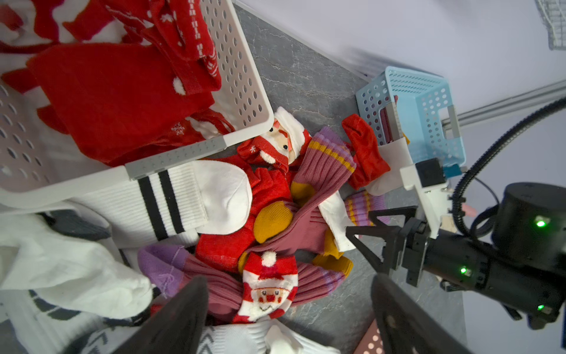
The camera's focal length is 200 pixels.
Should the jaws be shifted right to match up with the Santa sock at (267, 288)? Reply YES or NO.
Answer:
NO
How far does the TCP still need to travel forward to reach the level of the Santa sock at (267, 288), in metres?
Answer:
0.095 m
